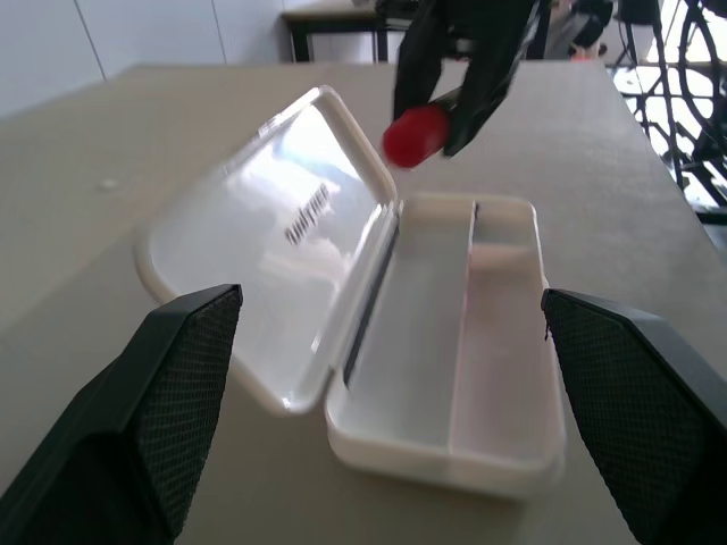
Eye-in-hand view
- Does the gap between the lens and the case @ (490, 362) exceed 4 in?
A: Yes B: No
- A
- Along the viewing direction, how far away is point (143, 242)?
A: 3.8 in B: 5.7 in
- B
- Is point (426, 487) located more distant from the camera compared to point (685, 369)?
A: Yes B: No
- A
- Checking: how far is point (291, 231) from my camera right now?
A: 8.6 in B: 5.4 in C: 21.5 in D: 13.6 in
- A
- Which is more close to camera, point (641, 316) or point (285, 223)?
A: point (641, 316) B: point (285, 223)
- A
